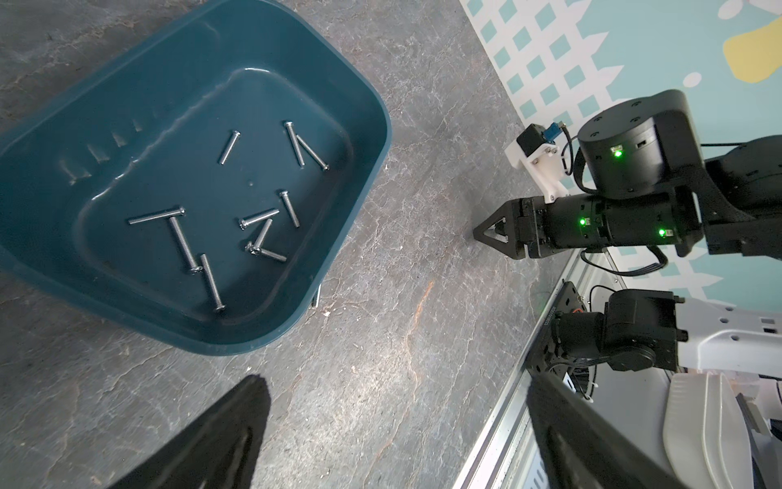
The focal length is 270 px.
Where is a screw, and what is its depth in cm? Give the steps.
Pixel: (205, 260)
Opposite edges: (205, 254), (220, 311)
Apparent size = √((220 - 205)² + (311 - 254)²) = 59 px
Real size ≈ 4.3 cm
Depth = focal length · real size / apparent size = 270 · 4.3 / 59 = 19.7 cm
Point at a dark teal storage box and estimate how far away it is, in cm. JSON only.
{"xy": [115, 155], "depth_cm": 18.7}
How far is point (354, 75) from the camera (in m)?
0.256
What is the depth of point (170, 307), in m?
0.190
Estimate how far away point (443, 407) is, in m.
0.298
